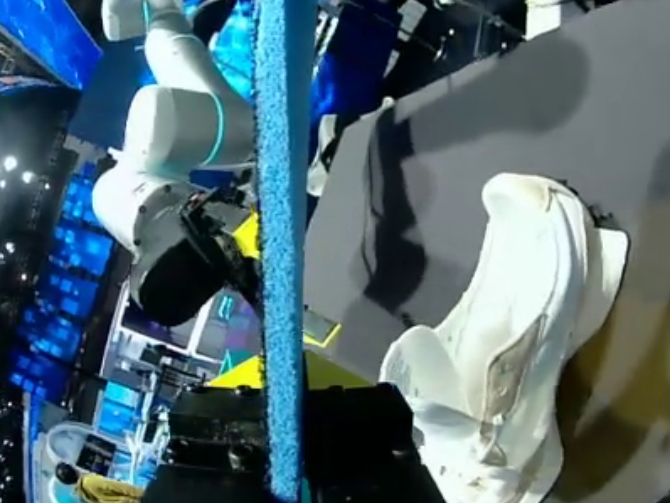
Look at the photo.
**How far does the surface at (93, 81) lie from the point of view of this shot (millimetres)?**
1685 mm, roughly.

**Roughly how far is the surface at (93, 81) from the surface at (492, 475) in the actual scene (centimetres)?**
The distance is about 251.9 cm.

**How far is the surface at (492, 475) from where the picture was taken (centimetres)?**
Maybe 17.6 cm.

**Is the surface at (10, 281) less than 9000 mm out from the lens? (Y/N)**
Y

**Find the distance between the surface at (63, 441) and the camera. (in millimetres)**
The depth is 3619 mm.

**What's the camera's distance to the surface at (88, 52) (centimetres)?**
Around 375.7 cm.

